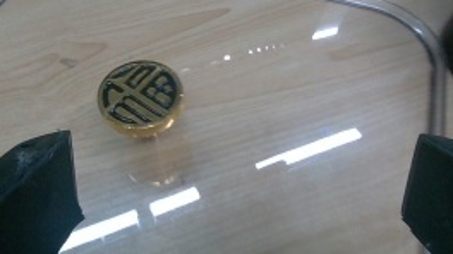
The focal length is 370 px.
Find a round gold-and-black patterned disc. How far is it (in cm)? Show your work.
Position in the image: (141, 90)
Edges: (98, 98), (182, 98)
Span in pixels = 182 - 98 = 84 px
Physical span ≈ 3.2 cm
Depth = focal length * physical span / span in pixels = 370 * 3.2 / 84 = 14.1 cm
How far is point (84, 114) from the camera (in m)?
0.178
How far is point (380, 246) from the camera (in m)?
0.146
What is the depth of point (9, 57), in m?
0.197
